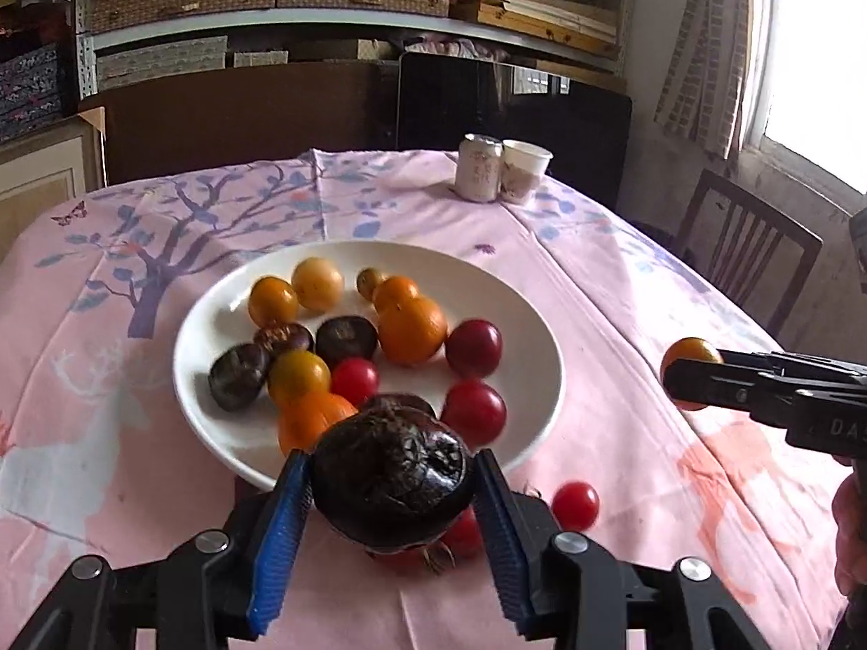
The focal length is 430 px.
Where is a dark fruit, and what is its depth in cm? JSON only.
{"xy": [392, 478], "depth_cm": 9.9}
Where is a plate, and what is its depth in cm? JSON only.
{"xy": [536, 321], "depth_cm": 30.6}
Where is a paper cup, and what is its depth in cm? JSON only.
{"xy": [523, 171], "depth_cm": 55.2}
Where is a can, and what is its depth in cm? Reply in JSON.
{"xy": [479, 167], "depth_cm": 54.7}
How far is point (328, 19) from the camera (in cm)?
96.0
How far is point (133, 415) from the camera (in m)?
0.25
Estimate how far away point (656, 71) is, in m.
1.16
